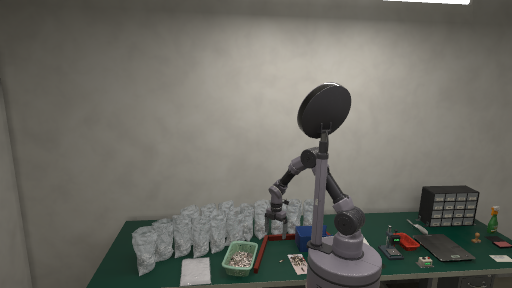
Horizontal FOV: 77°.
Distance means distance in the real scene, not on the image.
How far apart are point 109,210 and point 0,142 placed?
0.905 m

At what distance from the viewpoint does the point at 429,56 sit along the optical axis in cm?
267.0

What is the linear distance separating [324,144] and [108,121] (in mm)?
1773

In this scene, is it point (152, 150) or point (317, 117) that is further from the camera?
point (152, 150)

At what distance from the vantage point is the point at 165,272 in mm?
2005

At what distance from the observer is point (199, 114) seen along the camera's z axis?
2559 mm

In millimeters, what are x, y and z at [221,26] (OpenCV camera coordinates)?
(-259, -882, 2430)

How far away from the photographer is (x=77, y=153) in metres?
2.517

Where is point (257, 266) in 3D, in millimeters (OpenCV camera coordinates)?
(9, 764, 2021)

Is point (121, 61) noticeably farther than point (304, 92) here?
No

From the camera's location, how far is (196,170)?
104.67 inches

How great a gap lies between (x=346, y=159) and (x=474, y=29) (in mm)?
1485

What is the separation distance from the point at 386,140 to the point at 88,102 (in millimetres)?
2432

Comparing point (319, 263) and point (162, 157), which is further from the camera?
point (162, 157)

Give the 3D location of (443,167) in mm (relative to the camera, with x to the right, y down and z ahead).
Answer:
(1690, 212, 2919)

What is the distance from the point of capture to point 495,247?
2.380 meters

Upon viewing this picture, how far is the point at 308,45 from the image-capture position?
2.536 m

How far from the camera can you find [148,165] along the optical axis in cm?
260.3

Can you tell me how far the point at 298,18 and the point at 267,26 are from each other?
0.812 feet

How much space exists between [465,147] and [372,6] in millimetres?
1514

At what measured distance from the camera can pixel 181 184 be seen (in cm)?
267.1
